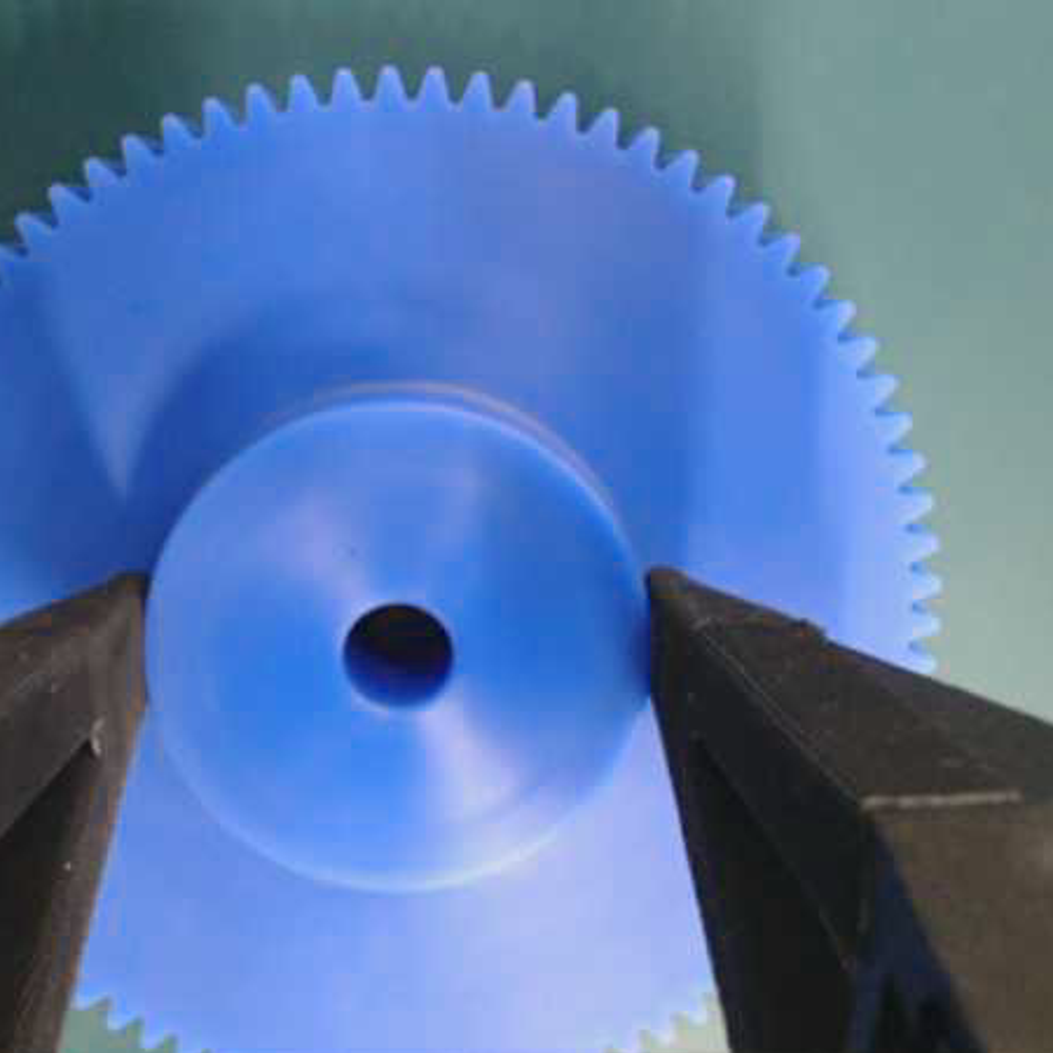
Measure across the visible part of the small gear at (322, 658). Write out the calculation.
Real size ≈ 12.3 cm
Edges: (100, 1000), (657, 144)
Size in pixels = √((657 − 100)² + (1000 − 144)²) = 1021 px
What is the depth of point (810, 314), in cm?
17.0
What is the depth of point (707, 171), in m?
0.185
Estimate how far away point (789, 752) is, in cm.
11.4
